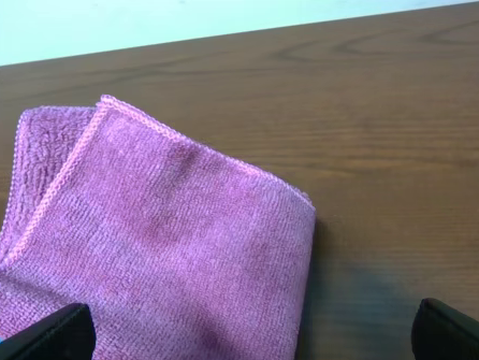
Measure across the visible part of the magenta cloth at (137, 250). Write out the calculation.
Real size ≈ 15.5 cm
Endpoints: (9, 198), (299, 316)
Size in the image = √((299 - 9)² + (316 - 198)²) = 313 px
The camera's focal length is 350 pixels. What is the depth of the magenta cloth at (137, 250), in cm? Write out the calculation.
Depth = focal length · real size / size in the image = 350 · 15.5 / 313 = 17.3 cm
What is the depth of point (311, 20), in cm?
55.4
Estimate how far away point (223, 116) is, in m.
0.407
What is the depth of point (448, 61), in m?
0.410
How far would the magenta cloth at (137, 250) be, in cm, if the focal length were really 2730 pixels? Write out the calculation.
Depth = focal length · real size / size in the image = 2730 · 15.5 / 313 = 135.2 cm
